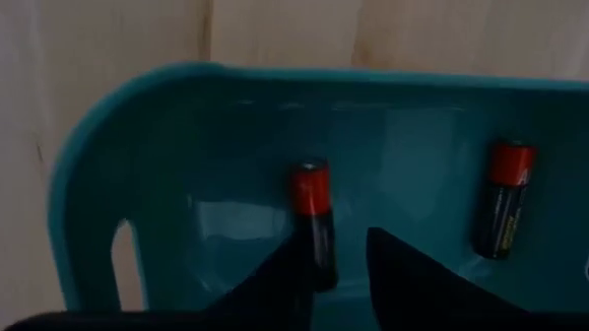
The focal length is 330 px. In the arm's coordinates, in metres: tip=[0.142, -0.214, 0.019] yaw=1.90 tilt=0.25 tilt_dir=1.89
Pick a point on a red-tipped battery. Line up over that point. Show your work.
Red-tipped battery: pixel (313, 219)
Spot straight below the gripper: (329, 231)
Gap right in the picture ≈ -0.007 m
Gap up in the picture ≈ 0.005 m
Picture right, in the arm's axes = (cos(yaw), sin(yaw)) = (cos(1.90), sin(1.90)) = (-0.323, 0.946)
Picture up, in the arm's axes = (-sin(yaw), cos(yaw)) = (-0.946, -0.323)
Move = gap right · picture right + gap up · picture up = -0.007 · (-0.323, 0.946) + 0.005 · (-0.946, -0.323) = (-0.002, -0.008) m
New position = tip + move = (0.142, -0.214) + (-0.002, -0.008) = (0.140, -0.222) m
Length of the move = √((-0.002)² + (-0.008)²) = 0.008 m
Lined up already (within 0.02 m)? 0.008 < 0.02, so yes
